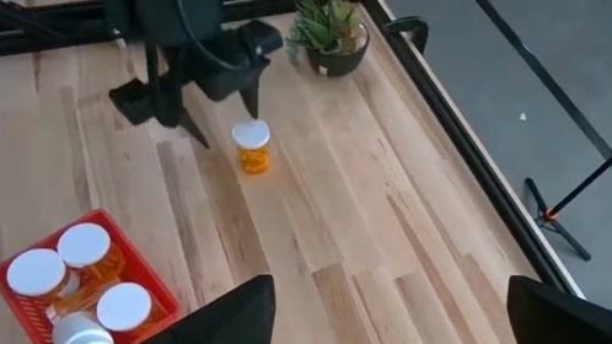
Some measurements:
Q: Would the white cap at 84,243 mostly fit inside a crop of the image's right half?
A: no
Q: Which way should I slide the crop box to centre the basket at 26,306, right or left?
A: left
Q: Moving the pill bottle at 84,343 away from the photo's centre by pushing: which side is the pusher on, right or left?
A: right
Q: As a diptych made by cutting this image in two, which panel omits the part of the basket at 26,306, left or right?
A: right
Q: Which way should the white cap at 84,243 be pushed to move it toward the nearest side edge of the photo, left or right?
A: left
